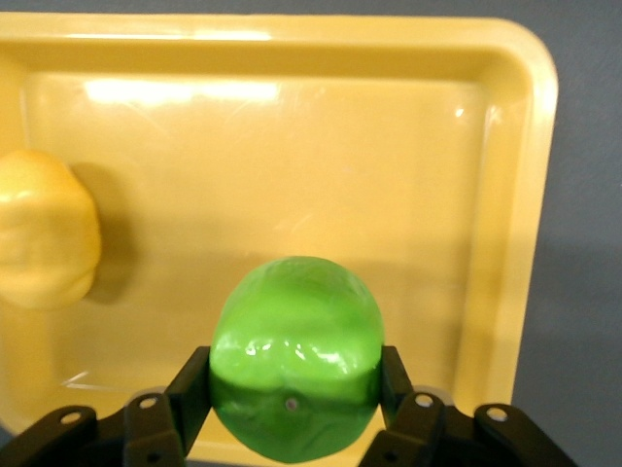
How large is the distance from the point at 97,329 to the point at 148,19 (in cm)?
20.0

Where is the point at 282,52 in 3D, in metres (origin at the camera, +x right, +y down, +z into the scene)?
(-0.016, -0.095, 0.195)

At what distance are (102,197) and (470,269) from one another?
0.777 feet

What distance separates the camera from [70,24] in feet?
0.64

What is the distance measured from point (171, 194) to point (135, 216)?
0.03m

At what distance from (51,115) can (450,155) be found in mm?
246

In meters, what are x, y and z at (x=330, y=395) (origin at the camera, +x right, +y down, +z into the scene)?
(0.006, 0.056, 0.132)

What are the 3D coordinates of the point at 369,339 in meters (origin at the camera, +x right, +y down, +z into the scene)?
(0.021, 0.039, 0.143)

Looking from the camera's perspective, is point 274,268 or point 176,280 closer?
point 274,268

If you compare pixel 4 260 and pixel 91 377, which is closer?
pixel 4 260

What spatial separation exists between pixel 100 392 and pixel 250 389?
198 millimetres

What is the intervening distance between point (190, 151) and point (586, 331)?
0.27 meters

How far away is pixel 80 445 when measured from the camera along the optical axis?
0.325 feet

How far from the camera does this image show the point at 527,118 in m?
0.19

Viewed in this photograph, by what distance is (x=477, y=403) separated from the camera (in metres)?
0.22

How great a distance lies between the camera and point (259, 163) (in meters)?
0.23

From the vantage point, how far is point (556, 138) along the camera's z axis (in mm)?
214

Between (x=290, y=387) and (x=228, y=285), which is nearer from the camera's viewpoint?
(x=290, y=387)

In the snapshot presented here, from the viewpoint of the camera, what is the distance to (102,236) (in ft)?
0.81

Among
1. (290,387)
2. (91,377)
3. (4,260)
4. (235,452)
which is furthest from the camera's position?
(91,377)

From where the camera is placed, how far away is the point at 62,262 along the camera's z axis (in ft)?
0.67

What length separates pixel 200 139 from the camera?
9.01 inches

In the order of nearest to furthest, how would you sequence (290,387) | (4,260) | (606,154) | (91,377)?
1. (290,387)
2. (4,260)
3. (606,154)
4. (91,377)
